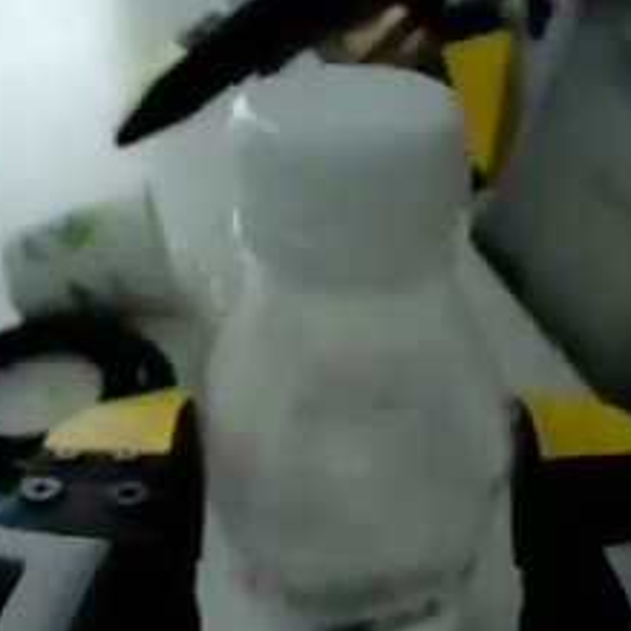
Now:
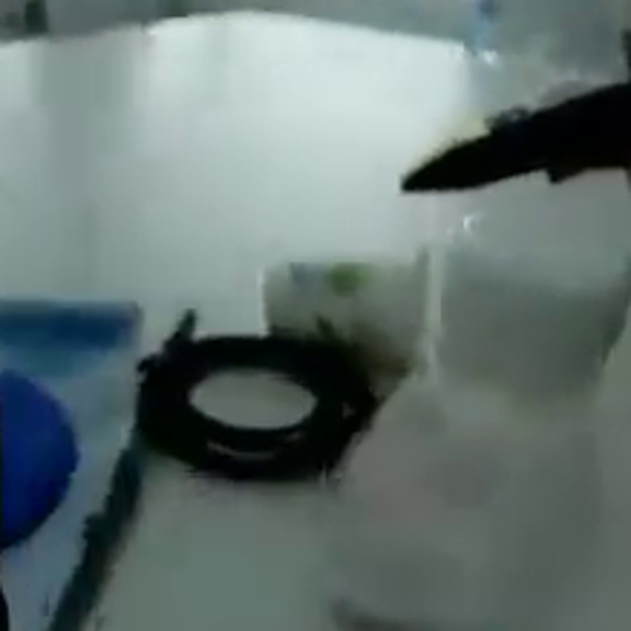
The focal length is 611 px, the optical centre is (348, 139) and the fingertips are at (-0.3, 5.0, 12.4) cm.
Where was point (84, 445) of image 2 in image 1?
out of view
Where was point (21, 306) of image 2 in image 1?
out of view
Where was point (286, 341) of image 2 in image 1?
[44, 321]
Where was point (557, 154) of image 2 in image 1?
[265, 50]
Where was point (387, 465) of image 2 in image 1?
[256, 408]
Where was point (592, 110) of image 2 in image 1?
out of view
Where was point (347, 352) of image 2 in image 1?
[111, 310]
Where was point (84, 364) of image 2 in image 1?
out of view
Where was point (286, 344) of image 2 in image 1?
[45, 324]
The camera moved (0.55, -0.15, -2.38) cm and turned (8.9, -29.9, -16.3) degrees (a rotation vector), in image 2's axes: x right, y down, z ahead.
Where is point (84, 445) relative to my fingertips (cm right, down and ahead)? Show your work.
Match in image 1: out of view, so can't triangulate
Estimated depth ≈ 22.1 cm
Right of the camera ≈ -11.3 cm
Down from the camera ≈ 13.1 cm
Offset = (right, down, depth) - fingertips = (-11.3, 13.1, 22.1) - (-0.3, 5.0, 12.4) = (-11.0, 8.1, 9.7) cm
Between the fingers? no
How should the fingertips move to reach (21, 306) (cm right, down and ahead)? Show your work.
Match in image 1: out of view, so can't triangulate
Estimated depth ≈ 28.4 cm
Right of the camera ≈ -17.4 cm
Down from the camera ≈ 8.9 cm
Offset = (right, down, depth) - fingertips = (-17.4, 8.9, 28.4) - (-0.3, 5.0, 12.4) = (-17.1, 3.9, 16.0) cm
Between the fingers? no
